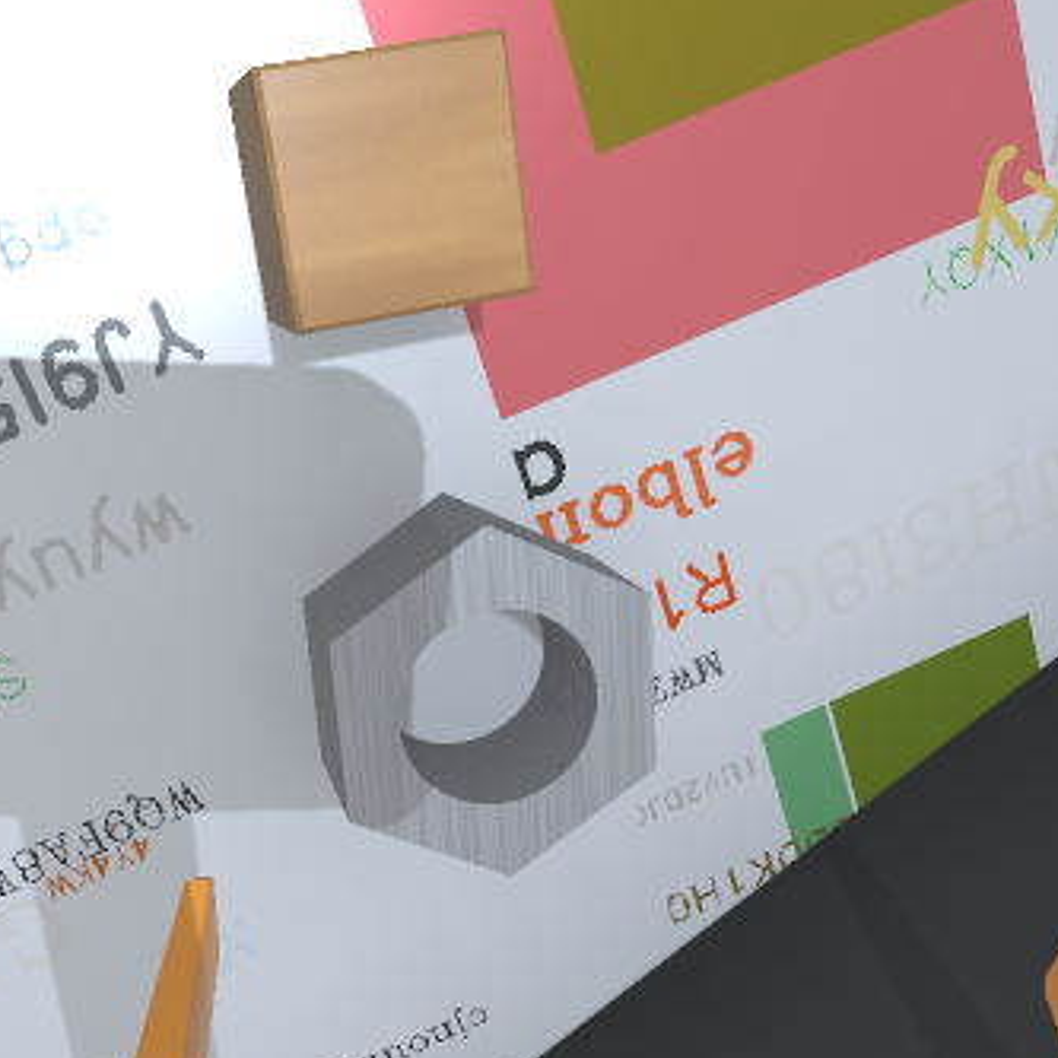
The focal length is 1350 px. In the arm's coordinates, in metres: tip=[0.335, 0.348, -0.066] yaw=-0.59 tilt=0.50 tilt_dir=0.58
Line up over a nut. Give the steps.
Nut: pixel (513, 764)
Where the gripper would land: (541, 801)
Error right in the image ≈ -0.001 m
Error up in the image ≈ 0.001 m
Image right, in the arm's axes = (cos(yaw), sin(yaw)) = (cos(-0.59), sin(-0.59)) = (0.831, -0.556)
Image up, in the arm's axes = (-sin(yaw), cos(yaw)) = (0.556, 0.831)
Move = error right × image right + error up × image up = -0.001 × (0.831, -0.556) + 0.001 × (0.556, 0.831) = (0.000, 0.001) m
Goal = tip + move = (0.335, 0.348) + (0.000, 0.001) = (0.335, 0.349) m
Distance to move = √(0.000² + 0.001²) = 0.001 m
Lined up to begin with (within 0.02 m)? 0.001 < 0.02, so yes
